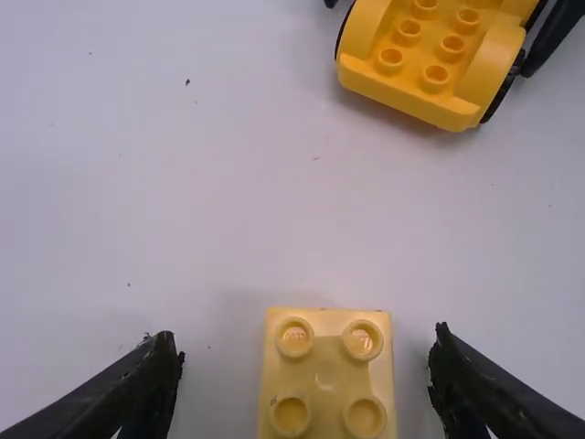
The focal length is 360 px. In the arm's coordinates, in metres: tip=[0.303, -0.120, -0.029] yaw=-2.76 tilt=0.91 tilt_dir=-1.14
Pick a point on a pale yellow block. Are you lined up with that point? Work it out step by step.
Pale yellow block: pixel (328, 375)
Where the gripper would land if it went straight down: (302, 352)
Gap right in the image: about 0.007 m
Gap up in the image: about -0.007 m
Image right, in the arm's axes = (cos(yaw), sin(yaw)) = (cos(-2.76), sin(-2.76)) = (-0.928, -0.372)
Image up, in the arm's axes = (-sin(yaw), cos(yaw)) = (0.372, -0.928)
Move = gap right * image right + gap up * image up = 0.007 * (-0.928, -0.372) + (-0.007) * (0.372, -0.928) = (-0.009, 0.004) m
Goal = tip + move = (0.303, -0.120) + (-0.009, 0.004) = (0.294, -0.116) m
Length of the move = sqrt((-0.009)^2 + 0.004^2) = 0.010 m
Lined up (within 0.02 m)? 0.010 < 0.02, so yes
